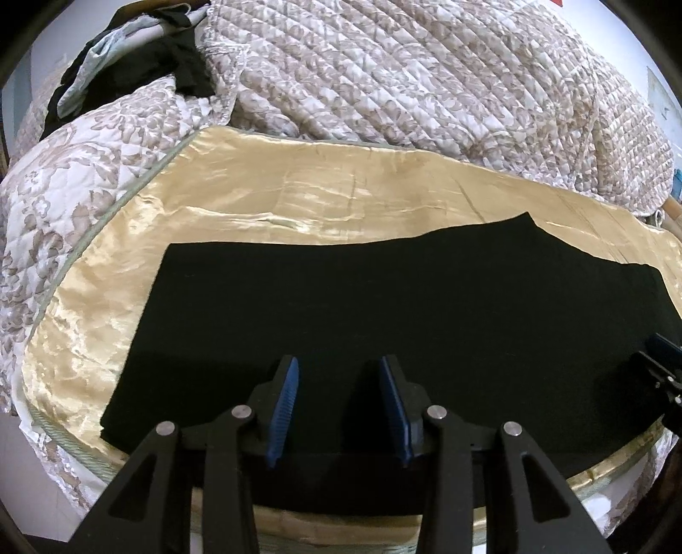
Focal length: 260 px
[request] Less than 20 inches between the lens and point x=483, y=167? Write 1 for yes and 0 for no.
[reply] 1
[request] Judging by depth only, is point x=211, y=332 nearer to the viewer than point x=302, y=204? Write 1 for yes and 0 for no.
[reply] 1
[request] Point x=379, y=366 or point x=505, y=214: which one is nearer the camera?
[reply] That's point x=379, y=366.
